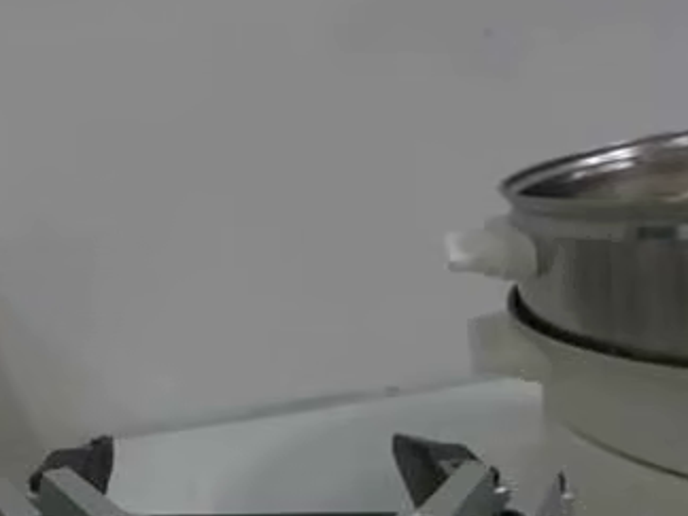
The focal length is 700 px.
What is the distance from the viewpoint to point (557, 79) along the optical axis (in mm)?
673

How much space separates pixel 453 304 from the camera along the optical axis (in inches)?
27.73

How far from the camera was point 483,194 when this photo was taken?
0.687 m

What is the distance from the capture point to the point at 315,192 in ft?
2.222

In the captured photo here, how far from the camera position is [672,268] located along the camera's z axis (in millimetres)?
318

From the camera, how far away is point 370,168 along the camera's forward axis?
2.221 ft

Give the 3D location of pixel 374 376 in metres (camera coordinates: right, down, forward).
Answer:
(0.028, 0.119, 0.711)

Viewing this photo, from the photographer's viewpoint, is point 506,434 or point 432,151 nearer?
point 506,434

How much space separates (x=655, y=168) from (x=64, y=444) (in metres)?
0.601

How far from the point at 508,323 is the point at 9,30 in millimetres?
531

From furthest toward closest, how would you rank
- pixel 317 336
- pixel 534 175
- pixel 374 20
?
1. pixel 317 336
2. pixel 374 20
3. pixel 534 175

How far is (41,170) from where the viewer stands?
25.91 inches

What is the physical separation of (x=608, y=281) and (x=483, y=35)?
380mm

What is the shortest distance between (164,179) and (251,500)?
1.031 ft

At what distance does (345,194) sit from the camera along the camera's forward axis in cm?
68.0

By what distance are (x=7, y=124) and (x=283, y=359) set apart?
0.362 m

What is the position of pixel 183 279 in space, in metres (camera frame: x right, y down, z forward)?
(-0.161, 0.021, 0.684)

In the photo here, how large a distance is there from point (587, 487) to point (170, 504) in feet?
1.041

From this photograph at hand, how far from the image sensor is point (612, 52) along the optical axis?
2.206 ft

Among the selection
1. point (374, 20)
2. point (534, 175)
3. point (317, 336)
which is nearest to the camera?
point (534, 175)

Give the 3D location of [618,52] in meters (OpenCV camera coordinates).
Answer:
(0.237, -0.181, 0.673)

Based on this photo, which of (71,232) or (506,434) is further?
(71,232)
